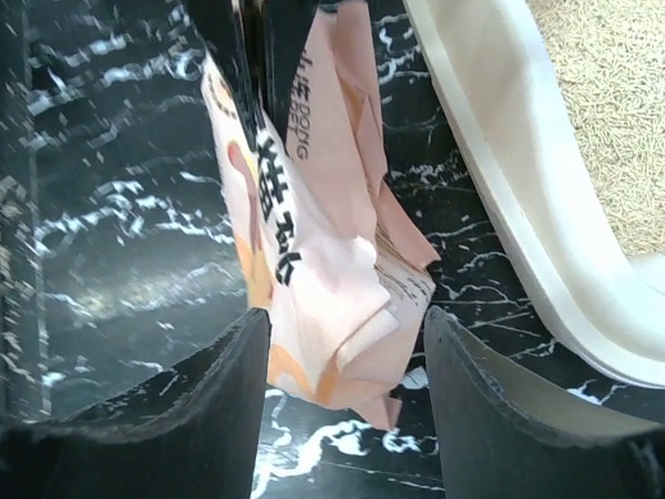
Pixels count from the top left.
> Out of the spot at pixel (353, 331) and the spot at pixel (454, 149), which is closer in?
the spot at pixel (353, 331)
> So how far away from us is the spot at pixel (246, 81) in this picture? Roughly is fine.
0.20 m
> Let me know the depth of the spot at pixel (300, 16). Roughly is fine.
0.18 m
